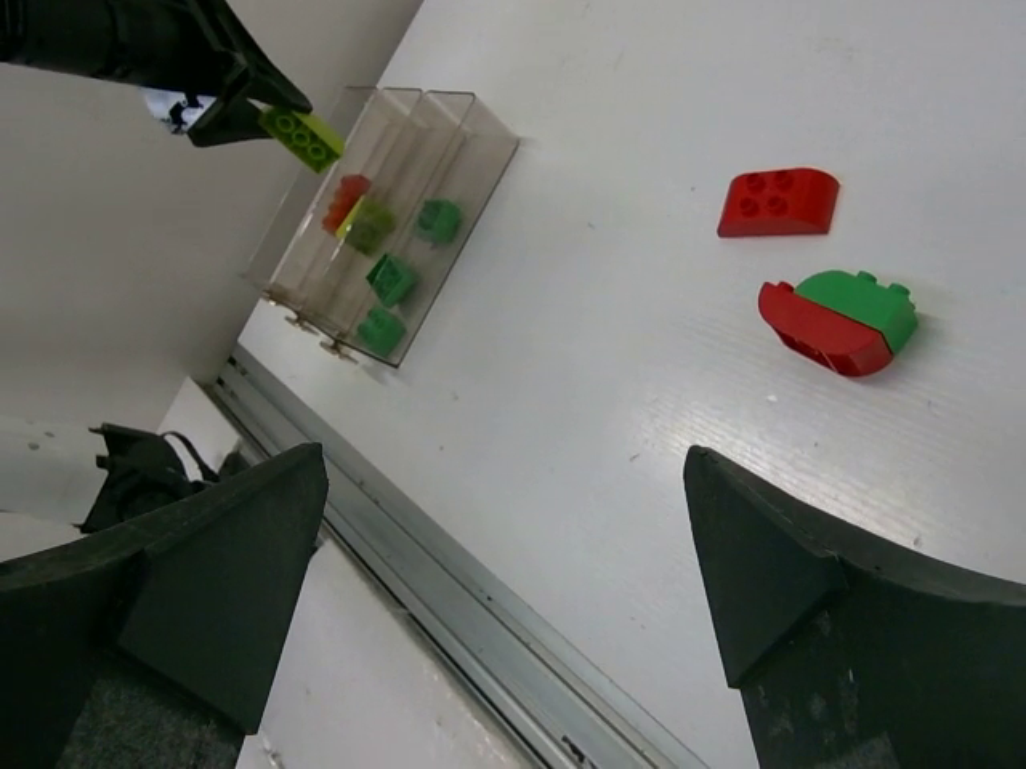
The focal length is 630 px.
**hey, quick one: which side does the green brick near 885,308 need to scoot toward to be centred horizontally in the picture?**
Left

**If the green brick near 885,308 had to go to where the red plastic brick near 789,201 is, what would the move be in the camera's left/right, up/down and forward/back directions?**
1.7 centimeters left, then 6.5 centimeters up, then 6.2 centimeters forward

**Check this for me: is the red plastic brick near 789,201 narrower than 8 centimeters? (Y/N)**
Y

